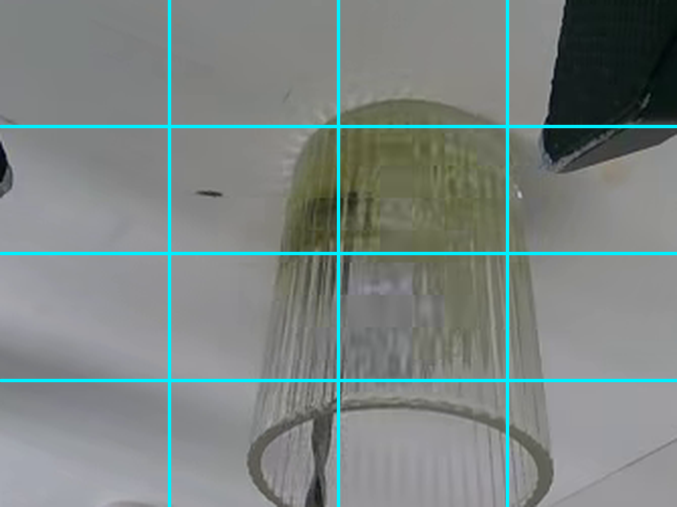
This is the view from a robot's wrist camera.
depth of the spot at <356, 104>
I'd say 8.5 in.
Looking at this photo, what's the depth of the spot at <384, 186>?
It's roughly 7.7 in from the lens.
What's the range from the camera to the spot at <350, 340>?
Its depth is about 6.8 in.
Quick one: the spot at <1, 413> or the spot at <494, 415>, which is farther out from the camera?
It would be the spot at <1, 413>.
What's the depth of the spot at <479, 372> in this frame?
Approximately 6.7 in.
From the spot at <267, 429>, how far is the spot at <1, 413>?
9.2 in
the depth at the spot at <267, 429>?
I'd say 6.7 in.
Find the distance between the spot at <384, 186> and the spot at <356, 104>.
~1.3 in
